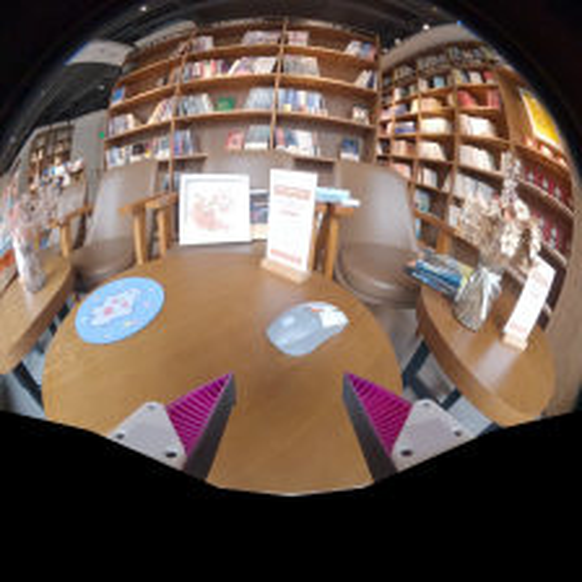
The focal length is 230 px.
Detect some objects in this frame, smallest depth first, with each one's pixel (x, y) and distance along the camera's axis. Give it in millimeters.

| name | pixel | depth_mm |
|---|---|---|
| gray computer mouse | [307, 326] | 301 |
| blue round mouse pad | [123, 307] | 326 |
| white sign with wooden base | [292, 193] | 401 |
| brown leather chair | [110, 250] | 760 |
| white framed picture | [214, 209] | 828 |
| brown leather chair | [258, 164] | 938 |
| brown leather chair | [375, 245] | 1012 |
| book | [227, 102] | 1424 |
| book | [359, 113] | 1436 |
| book | [349, 149] | 1667 |
| book | [235, 139] | 1674 |

